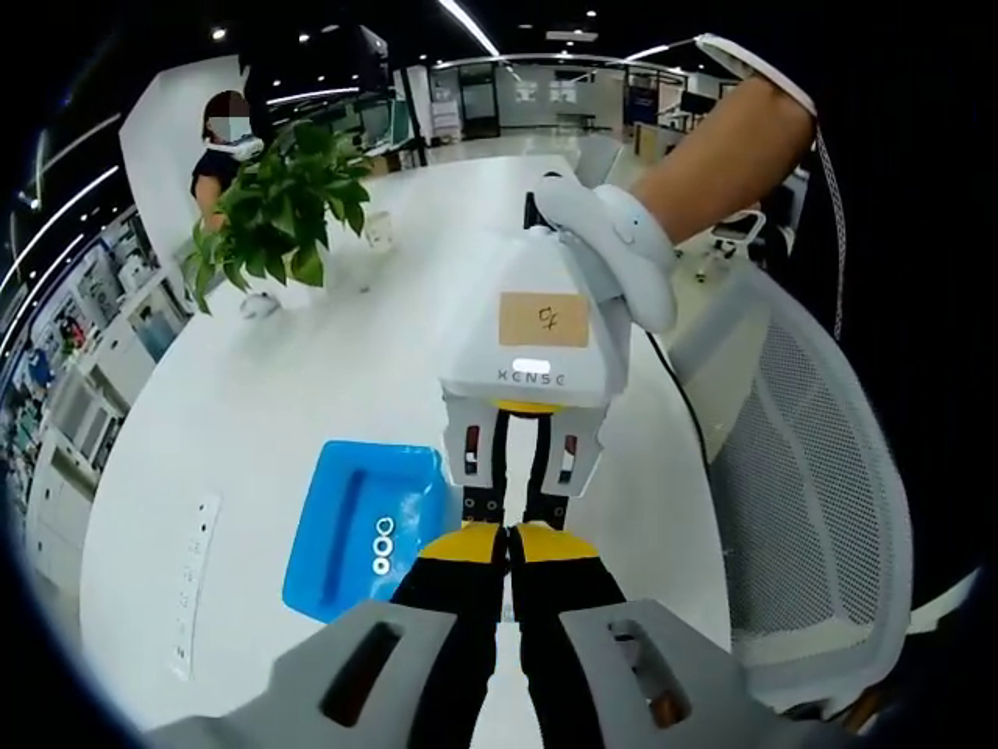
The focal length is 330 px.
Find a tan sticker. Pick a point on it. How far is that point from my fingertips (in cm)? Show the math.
Where the fingertips would meet: pixel (514, 531), depth ≈ 11.6 cm
Tan sticker: pixel (532, 319), depth ≈ 9.2 cm
Ahead = object depth − fingertip depth = 9.2 − 11.6 = -2.4 cm
Right of the fingertips ≈ 0.4 cm
Down from the fingertips ≈ -7.5 cm
Distance = √(ahead² + right² + down²) = √((-2.4)² + 0.4² + (-7.5)²) = 7.9 cm
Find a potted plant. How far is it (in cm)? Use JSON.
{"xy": [292, 167], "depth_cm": 37.6}
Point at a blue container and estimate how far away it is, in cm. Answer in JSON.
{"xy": [368, 490], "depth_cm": 29.8}
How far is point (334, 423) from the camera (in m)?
0.360
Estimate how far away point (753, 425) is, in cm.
27.8
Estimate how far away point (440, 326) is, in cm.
46.2
